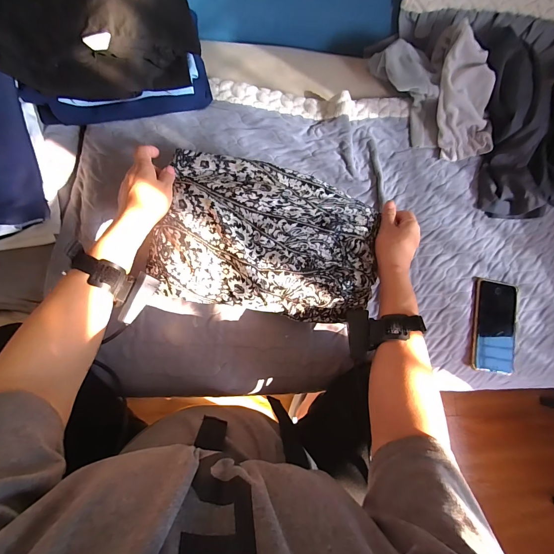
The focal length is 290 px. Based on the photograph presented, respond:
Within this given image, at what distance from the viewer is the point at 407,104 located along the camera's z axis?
562 mm

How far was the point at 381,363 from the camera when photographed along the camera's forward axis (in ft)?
1.265

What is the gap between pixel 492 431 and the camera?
1.032 metres

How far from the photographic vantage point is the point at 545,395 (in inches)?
38.82

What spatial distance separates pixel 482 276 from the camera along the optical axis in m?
0.544

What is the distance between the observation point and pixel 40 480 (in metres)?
0.197

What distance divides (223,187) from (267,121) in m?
0.184

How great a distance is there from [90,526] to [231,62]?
670mm

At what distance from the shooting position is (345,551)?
0.657 ft

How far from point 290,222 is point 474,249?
14.97 inches

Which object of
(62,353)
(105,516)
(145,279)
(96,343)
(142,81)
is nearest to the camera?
(105,516)

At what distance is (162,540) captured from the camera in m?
0.176

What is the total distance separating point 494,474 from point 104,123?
1.542 m

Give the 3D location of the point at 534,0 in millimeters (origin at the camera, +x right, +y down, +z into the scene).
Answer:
(465, -500, 517)

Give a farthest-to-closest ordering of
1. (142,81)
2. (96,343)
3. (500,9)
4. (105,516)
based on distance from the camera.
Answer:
1. (500,9)
2. (142,81)
3. (96,343)
4. (105,516)

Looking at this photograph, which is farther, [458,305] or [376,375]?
[458,305]

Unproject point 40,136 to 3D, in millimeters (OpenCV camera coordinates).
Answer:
(-392, -234, 473)

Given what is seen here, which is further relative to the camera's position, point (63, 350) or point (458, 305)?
point (458, 305)

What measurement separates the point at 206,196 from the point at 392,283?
0.303 meters

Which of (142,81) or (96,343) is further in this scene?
(142,81)

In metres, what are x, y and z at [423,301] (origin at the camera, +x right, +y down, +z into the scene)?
(0.267, 0.044, 0.523)

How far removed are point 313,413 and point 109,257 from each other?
41.4 centimetres

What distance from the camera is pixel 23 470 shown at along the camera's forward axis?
20.2 cm
